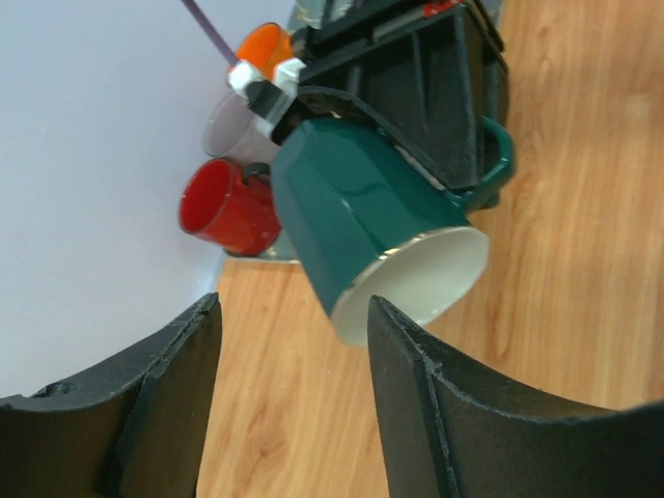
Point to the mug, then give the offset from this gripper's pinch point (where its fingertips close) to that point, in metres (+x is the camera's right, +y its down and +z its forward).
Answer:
[368, 218], offset (0.029, -0.032, 0.048)

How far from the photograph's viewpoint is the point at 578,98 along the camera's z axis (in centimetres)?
36.2

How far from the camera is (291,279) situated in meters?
0.475

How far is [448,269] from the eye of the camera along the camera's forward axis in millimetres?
206

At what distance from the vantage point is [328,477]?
364mm

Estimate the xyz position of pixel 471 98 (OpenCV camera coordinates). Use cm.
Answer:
(6.0, -6.5, 19.9)

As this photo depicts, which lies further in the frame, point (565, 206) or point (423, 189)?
point (565, 206)

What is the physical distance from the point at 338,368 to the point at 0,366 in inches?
12.64

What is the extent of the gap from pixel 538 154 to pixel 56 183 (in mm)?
446

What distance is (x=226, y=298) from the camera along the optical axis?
1.727 ft

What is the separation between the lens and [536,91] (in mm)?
385

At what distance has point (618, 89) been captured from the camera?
345 millimetres

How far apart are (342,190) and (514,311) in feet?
0.614

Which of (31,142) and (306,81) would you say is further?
(31,142)

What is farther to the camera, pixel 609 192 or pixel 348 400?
pixel 348 400

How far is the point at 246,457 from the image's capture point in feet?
1.381

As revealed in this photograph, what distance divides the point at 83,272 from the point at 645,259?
488mm

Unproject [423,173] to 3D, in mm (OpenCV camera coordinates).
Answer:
(42, -35, 212)
